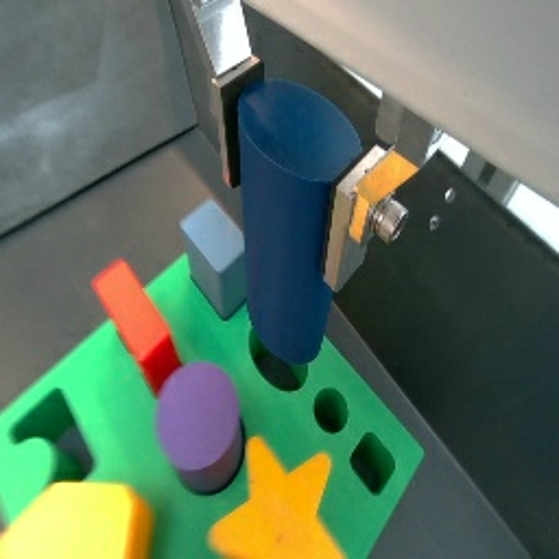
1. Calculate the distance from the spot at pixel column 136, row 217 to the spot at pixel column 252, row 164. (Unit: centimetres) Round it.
Just about 31 cm.
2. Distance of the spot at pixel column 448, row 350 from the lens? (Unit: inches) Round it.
Roughly 11 in from the viewpoint.
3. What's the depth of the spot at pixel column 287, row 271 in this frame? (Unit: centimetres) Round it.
I'd say 15 cm.
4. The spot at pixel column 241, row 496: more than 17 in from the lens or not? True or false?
False.
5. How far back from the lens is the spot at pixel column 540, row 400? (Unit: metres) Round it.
About 0.23 m from the camera.
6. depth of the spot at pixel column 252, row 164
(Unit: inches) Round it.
Its depth is about 5 in.
